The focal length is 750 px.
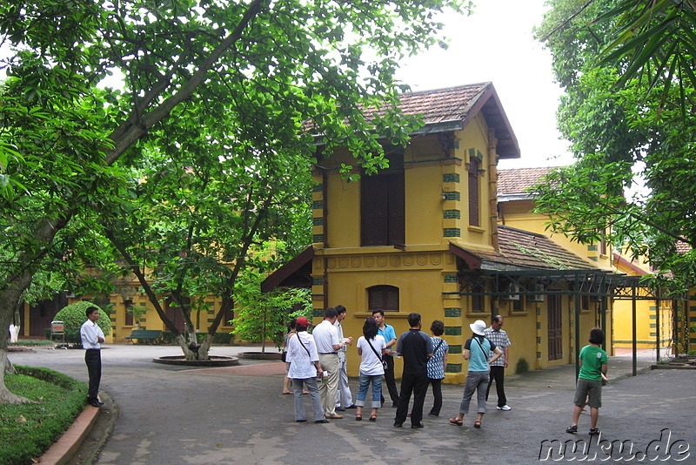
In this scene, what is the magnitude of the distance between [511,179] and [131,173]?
16281 millimetres

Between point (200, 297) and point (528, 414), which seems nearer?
point (528, 414)

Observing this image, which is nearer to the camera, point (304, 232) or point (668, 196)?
point (668, 196)

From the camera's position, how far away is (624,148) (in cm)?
2466

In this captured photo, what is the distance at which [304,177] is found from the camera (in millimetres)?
20062

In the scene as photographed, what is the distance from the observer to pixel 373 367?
41.1 feet

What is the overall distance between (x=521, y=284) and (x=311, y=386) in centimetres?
1132

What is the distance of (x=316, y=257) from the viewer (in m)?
19.9

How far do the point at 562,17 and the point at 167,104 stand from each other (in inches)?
768

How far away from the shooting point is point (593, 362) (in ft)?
35.6

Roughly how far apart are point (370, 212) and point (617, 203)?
22.5 ft

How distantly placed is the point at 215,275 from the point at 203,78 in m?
10.3

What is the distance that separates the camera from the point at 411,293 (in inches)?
733

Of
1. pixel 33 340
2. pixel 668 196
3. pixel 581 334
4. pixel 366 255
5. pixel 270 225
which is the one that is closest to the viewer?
pixel 668 196

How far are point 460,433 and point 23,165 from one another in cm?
729

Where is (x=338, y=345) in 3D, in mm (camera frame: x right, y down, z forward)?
(-152, 1877, 12508)

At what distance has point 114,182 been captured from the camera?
933 centimetres

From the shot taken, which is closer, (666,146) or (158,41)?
(158,41)

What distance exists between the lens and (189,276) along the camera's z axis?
2358 centimetres

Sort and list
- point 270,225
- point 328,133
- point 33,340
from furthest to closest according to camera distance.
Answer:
1. point 33,340
2. point 270,225
3. point 328,133

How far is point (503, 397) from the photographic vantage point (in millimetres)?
13766

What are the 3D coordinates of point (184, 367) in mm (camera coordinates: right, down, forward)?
(-5258, 4332, 24203)

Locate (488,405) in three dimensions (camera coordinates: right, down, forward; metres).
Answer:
(2.72, 3.34, 14.52)
